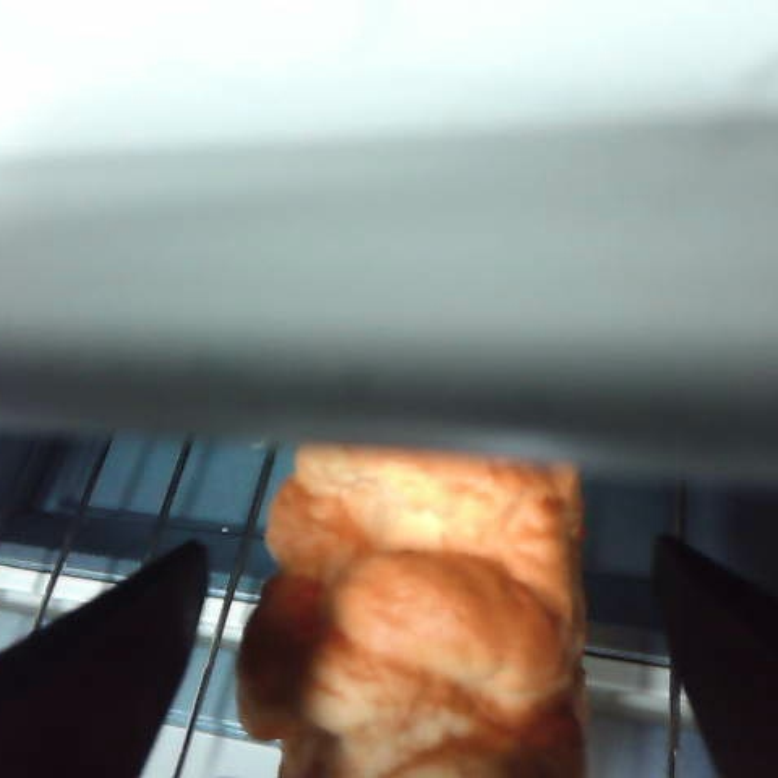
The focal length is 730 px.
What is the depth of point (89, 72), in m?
0.119
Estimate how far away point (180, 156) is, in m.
0.119
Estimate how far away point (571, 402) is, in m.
0.109
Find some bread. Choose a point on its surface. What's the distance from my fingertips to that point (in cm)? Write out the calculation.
Where the fingertips would meet: at (435, 562), depth ≈ 12.3 cm
Bread: at (425, 634), depth ≈ 9.7 cm
Forward = object depth − fingertip depth = 9.7 − 12.3 = -2.6 cm
Right of the fingertips ≈ -0.2 cm
Down from the fingertips ≈ 0.3 cm
Total distance = √(forward² + right² + down²) = √((-2.6)² + (-0.2)² + 0.3²) = 2.6 cm
